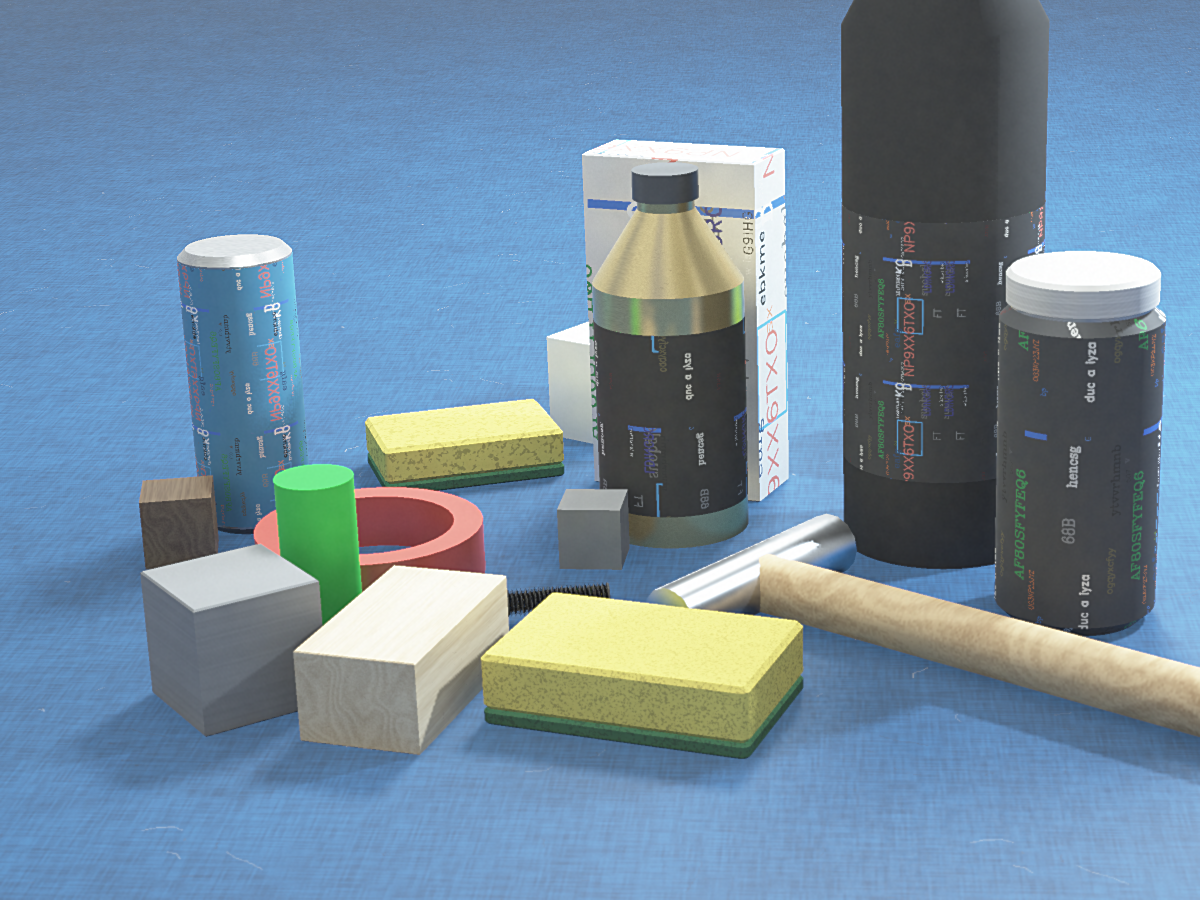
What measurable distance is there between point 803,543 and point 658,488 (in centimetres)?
8.8

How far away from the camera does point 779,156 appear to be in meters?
1.112

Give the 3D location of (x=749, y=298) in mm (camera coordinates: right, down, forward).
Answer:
(70, -70, 1107)

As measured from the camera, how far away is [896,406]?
3.376 feet

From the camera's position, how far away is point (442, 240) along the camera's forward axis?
1.696 m

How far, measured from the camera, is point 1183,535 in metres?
1.074

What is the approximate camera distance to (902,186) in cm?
99.8

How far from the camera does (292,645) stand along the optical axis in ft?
3.003

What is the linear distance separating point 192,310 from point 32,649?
18.3 centimetres

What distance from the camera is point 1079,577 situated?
0.953m

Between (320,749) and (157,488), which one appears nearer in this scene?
(320,749)

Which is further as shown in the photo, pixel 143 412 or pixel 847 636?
pixel 143 412

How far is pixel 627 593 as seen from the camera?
103.1 cm

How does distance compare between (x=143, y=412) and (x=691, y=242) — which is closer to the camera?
(x=691, y=242)

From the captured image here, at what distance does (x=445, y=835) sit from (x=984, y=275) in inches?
13.81

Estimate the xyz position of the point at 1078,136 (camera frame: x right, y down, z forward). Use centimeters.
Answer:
(39.7, -26.0, 197.7)

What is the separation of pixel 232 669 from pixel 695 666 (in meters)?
0.176
